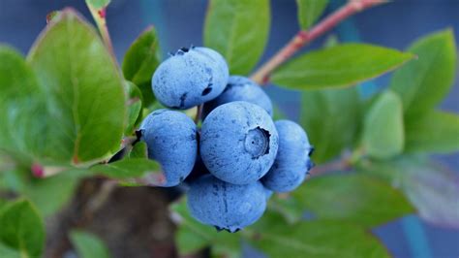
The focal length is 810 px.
So how far away from us is the blueberry near (x=238, y=142) in this picture?
A: 15.0 cm B: 6.6 cm C: 9.9 cm
A: 15.0 cm

Less than 30 cm from the camera: is that where the light green leaf near (x=78, y=90) is?
A: No B: Yes
B: Yes

Depth of the blueberry cluster near (x=222, y=142) from the viewer?
A: 15.0 cm B: 4.8 cm C: 7.0 cm D: 10.3 cm
A: 15.0 cm

Please tell me the depth of the spot at (x=212, y=70) as seen from the camera.
A: 16.2 cm B: 23.7 cm
A: 16.2 cm

Estimate the camera's range to the spot at (x=62, y=107).
A: 15.0 cm B: 3.4 cm C: 7.1 cm D: 31.5 cm
A: 15.0 cm

please estimate depth for the spot at (x=1, y=53)
A: 8.6 cm B: 14.7 cm
B: 14.7 cm

